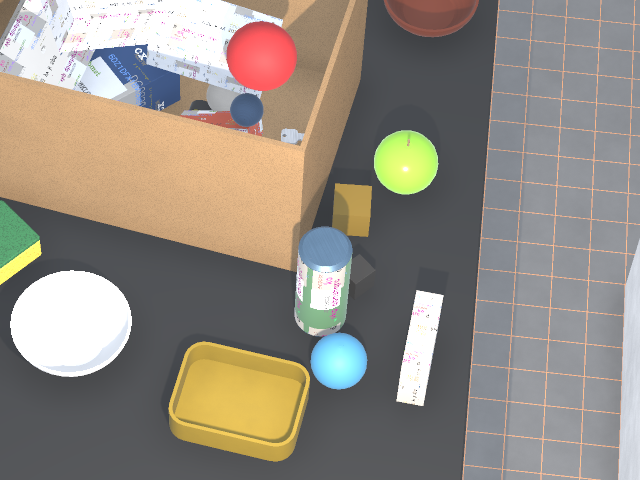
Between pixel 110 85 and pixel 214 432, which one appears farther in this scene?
pixel 110 85

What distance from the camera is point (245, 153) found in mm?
2164

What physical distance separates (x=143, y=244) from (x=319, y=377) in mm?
252

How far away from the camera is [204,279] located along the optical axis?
2312 millimetres

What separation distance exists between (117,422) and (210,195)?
24.5 cm

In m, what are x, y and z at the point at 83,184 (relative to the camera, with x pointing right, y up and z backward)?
(-0.243, 0.057, -2.291)

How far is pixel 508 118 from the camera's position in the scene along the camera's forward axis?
129.74 inches

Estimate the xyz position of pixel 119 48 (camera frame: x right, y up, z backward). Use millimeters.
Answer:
(-215, 205, -2387)

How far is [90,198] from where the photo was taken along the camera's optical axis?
2.310 m

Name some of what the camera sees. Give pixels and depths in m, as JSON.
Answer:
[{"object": "box", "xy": [201, 40], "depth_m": 2.286}, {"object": "tray", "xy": [239, 401], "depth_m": 2.234}]

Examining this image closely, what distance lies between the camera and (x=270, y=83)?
2.234m

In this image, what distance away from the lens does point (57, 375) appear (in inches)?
88.37

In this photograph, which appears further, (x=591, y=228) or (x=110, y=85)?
(x=591, y=228)

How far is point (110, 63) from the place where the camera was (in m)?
2.376

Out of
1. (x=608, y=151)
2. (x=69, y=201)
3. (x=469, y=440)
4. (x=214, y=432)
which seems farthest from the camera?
(x=608, y=151)

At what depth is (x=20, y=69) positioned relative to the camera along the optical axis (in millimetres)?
2306

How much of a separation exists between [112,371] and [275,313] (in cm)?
17.9

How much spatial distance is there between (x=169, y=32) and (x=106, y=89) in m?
0.115
